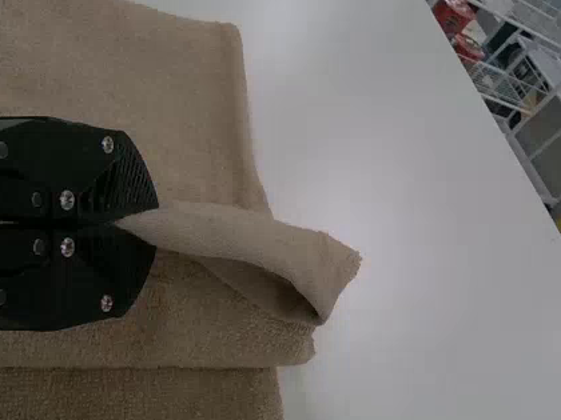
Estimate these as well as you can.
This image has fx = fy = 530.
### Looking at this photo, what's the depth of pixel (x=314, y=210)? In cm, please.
39.0

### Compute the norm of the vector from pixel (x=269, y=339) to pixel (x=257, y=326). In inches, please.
0.4

